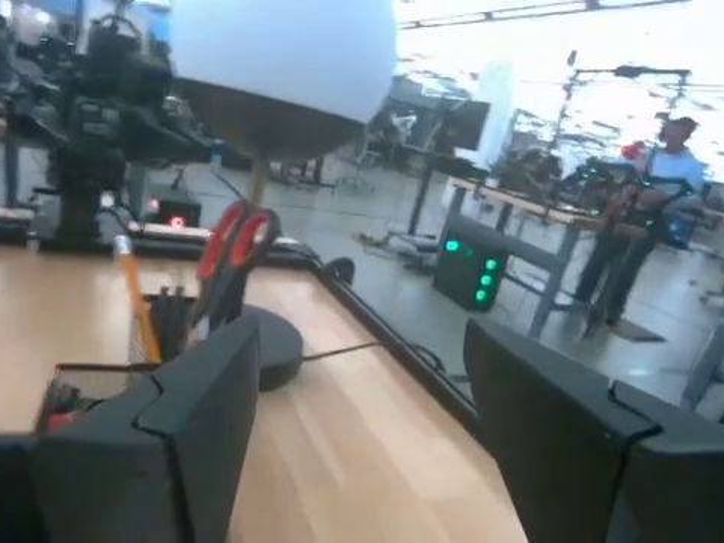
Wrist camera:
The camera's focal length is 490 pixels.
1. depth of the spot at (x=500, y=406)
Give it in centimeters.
The depth is 9.2 cm.
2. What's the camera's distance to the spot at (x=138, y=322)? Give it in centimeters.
It's roughly 32.0 cm from the lens.
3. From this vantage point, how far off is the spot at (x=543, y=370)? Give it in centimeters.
Its depth is about 8.0 cm.
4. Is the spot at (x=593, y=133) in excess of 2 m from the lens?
yes
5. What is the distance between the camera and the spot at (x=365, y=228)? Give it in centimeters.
It's 506.2 cm away.
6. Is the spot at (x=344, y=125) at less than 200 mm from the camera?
no
